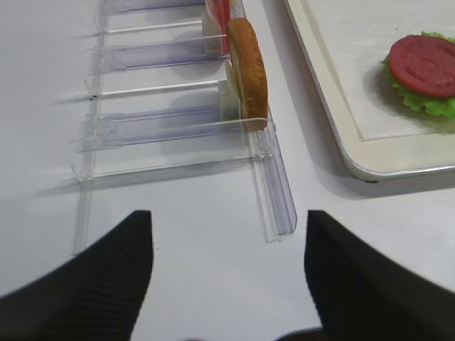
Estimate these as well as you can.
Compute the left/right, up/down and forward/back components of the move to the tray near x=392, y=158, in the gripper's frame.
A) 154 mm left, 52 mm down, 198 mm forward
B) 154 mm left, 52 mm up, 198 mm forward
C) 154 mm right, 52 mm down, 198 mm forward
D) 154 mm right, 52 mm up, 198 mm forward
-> C
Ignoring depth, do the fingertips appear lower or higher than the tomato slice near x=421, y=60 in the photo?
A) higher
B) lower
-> B
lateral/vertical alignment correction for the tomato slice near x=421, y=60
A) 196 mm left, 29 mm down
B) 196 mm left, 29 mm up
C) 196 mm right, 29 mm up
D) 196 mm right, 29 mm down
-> C
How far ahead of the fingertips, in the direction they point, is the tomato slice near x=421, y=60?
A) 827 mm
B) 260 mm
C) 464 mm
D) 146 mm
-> B
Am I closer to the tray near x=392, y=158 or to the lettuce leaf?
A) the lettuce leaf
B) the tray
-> B
